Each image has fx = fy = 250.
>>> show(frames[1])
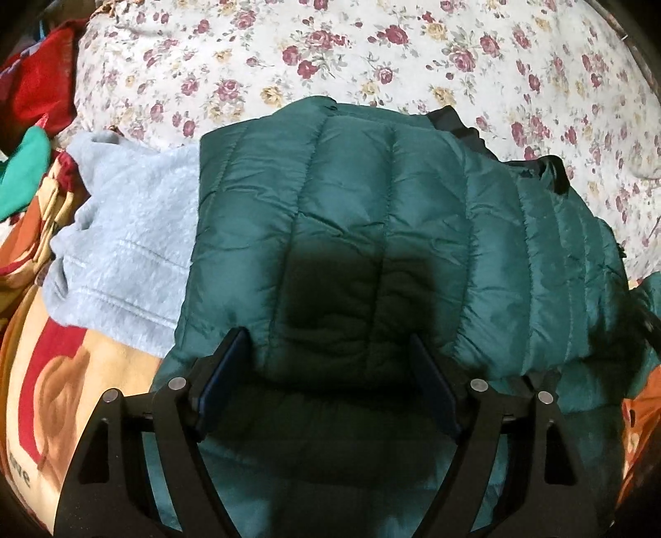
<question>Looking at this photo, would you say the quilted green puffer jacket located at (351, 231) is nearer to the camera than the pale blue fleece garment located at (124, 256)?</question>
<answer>Yes.</answer>
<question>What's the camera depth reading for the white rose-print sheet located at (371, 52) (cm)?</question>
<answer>About 18.3cm.</answer>
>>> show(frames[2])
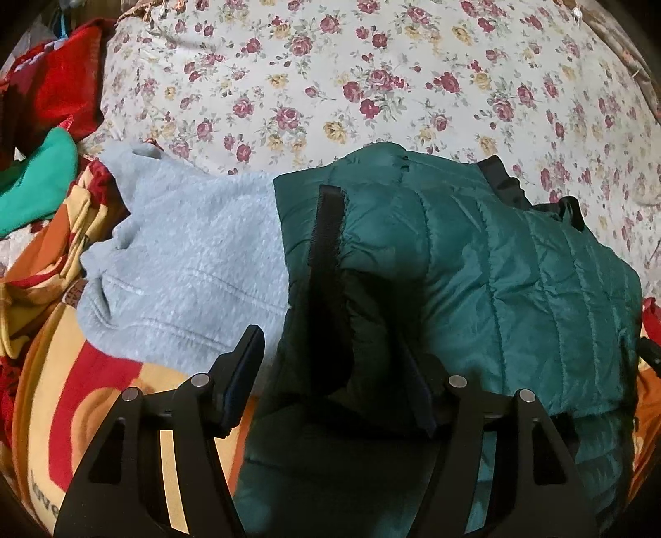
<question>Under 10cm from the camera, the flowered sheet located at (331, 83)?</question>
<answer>No.</answer>
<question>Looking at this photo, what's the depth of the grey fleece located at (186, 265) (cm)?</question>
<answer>About 16.9cm.</answer>
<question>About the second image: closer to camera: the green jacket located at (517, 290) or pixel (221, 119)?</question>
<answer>The green jacket located at (517, 290).</answer>
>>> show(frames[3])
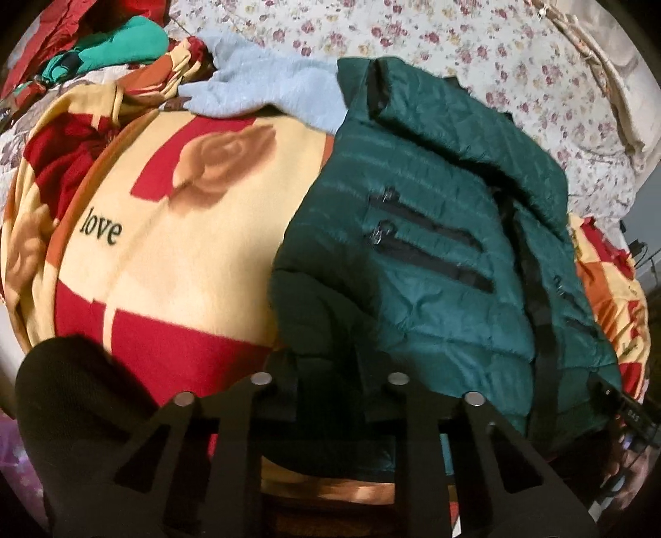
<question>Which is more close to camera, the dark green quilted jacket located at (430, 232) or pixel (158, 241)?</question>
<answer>Pixel (158, 241).</answer>
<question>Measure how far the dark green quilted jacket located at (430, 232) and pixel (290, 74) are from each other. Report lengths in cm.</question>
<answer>About 32.8cm.</answer>
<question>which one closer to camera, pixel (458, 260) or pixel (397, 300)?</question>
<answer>Pixel (397, 300).</answer>
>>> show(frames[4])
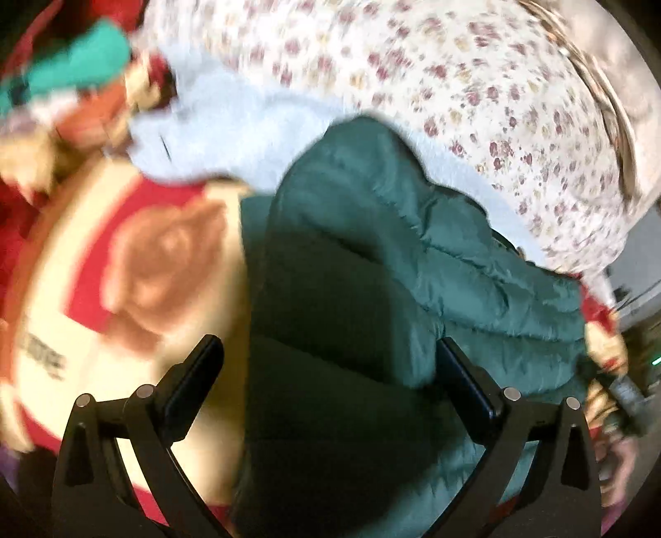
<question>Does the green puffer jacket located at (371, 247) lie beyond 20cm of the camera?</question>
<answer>No.</answer>
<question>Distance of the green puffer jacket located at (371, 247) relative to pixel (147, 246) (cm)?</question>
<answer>About 17.6cm.</answer>
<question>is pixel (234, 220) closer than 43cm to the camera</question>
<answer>Yes.</answer>
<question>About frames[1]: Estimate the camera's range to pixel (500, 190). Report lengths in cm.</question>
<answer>About 13.9cm.</answer>
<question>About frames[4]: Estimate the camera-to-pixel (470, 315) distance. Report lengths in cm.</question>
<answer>About 13.6cm.</answer>
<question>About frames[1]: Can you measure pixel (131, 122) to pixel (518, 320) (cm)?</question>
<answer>About 46.3cm.</answer>
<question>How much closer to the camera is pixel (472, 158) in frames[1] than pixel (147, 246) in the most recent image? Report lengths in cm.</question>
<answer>2.2cm.</answer>
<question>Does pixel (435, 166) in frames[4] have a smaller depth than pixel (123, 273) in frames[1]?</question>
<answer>No.</answer>
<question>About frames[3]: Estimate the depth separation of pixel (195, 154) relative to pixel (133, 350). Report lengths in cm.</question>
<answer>About 8.2cm.</answer>
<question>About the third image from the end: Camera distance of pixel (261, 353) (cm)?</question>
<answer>About 10.7cm.</answer>
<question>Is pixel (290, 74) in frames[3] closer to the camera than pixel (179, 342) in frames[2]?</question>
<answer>No.</answer>
